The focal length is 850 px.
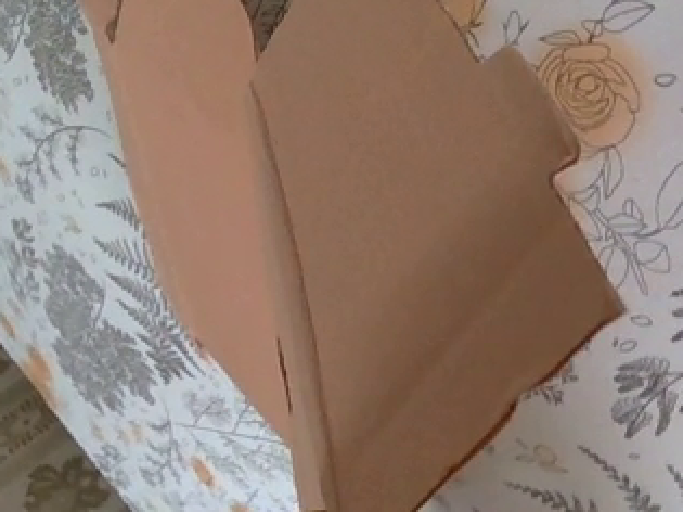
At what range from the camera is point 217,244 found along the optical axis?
0.985 ft

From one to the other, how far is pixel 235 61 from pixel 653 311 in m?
0.134

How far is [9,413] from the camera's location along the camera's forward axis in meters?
0.716

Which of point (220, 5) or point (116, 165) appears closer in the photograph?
point (220, 5)

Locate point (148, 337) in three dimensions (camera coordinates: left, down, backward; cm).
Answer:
(10.2, 4.3, -44.5)

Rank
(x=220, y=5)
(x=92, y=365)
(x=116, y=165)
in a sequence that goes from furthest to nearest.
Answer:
(x=92, y=365) > (x=116, y=165) > (x=220, y=5)

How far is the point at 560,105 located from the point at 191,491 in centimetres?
39.8

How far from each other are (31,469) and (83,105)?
0.442 metres

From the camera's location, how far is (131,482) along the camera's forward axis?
60.2 centimetres

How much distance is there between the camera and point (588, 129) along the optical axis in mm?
198

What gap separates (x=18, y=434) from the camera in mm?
710

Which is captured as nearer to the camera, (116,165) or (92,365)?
(116,165)

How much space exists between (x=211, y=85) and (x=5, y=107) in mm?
209

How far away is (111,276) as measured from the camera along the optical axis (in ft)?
1.433

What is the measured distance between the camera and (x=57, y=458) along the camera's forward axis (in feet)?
2.342

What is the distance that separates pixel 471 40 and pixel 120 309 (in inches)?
11.76

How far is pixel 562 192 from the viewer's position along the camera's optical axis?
212mm

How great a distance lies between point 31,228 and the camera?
0.482 meters

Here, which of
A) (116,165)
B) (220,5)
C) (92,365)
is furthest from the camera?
(92,365)

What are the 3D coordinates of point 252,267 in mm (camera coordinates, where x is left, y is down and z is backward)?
(31, 4, -292)

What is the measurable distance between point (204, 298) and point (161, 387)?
0.162 metres

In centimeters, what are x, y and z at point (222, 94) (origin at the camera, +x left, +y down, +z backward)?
(3.7, -5.0, -25.9)
